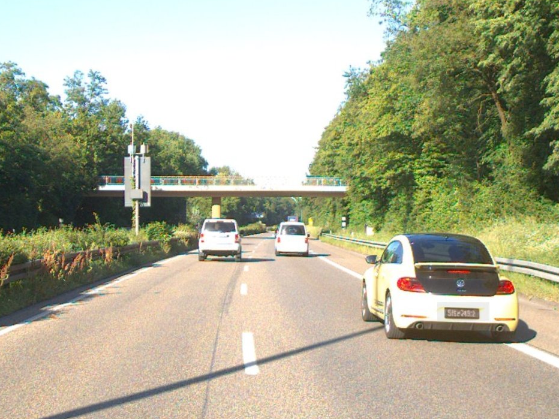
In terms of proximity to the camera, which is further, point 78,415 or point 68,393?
point 68,393

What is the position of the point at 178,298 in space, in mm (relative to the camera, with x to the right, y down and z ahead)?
(-2062, 1734, 19601)

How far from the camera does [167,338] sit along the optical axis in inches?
509

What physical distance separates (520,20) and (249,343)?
70.6ft

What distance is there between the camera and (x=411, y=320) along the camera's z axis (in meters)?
12.6

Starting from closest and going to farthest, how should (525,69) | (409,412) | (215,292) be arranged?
1. (409,412)
2. (215,292)
3. (525,69)

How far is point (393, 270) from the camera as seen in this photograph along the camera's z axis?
1432 centimetres

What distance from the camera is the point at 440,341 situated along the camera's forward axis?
13374 mm

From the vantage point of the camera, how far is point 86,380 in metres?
9.24

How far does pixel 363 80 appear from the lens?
67.5 metres

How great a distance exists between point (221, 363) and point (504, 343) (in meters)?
4.56

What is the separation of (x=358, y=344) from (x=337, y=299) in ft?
25.3

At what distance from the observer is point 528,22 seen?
30.3 meters

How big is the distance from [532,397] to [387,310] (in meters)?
6.18

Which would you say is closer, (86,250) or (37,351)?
(37,351)

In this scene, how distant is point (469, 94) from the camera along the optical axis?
4661 cm

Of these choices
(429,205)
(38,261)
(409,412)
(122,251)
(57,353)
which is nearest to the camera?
(409,412)

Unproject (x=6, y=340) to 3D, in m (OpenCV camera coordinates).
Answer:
(-3.51, 1.60, 12.24)

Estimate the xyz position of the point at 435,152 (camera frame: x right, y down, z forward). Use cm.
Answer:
(897, -311, 5650)

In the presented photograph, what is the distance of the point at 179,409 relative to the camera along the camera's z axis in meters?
8.05

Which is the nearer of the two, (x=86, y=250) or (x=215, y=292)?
(x=215, y=292)

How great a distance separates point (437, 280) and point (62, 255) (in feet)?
39.5

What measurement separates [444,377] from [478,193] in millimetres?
37474
